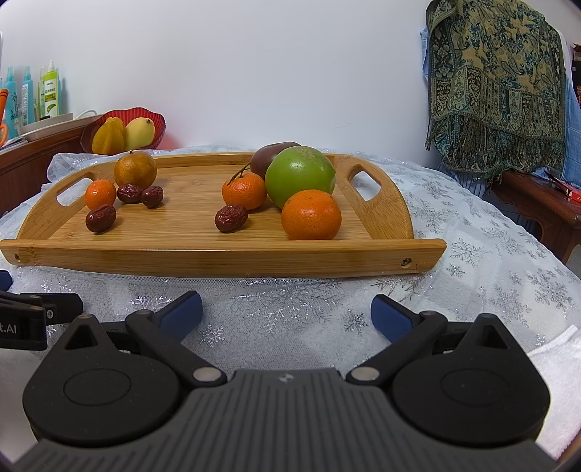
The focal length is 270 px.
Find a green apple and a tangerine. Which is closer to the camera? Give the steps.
Green apple: at (299, 167), depth ≈ 20.6 cm
Tangerine: at (311, 214), depth ≈ 17.6 cm
Depths: 17.6 < 20.6
Closer to the camera: tangerine
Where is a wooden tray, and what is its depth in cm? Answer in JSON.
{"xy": [164, 254], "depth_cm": 15.3}
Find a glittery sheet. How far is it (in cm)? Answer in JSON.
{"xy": [257, 323], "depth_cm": 14.5}
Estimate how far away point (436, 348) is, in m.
0.077
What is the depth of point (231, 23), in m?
0.538
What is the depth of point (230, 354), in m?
0.125
